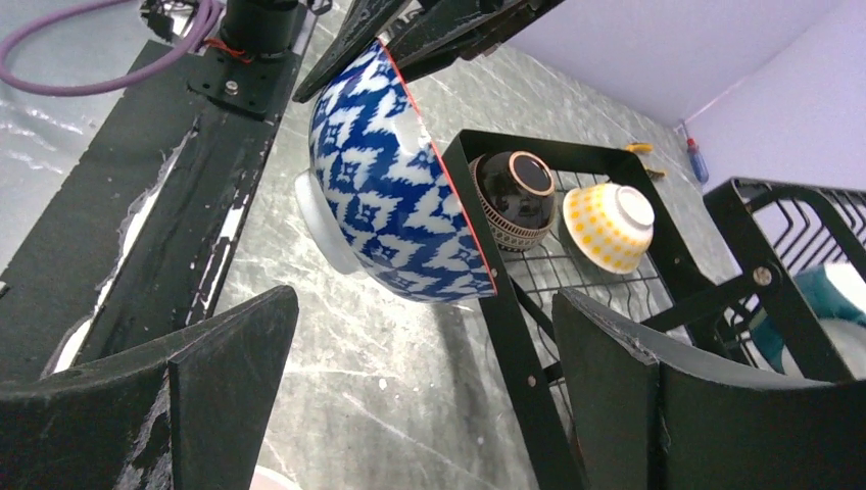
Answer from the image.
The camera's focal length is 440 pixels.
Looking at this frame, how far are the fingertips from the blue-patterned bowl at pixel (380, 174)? Looks like 4.4 centimeters.
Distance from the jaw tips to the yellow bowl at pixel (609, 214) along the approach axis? I'd say 26.0 centimeters.
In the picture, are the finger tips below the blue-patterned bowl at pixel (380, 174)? Yes.
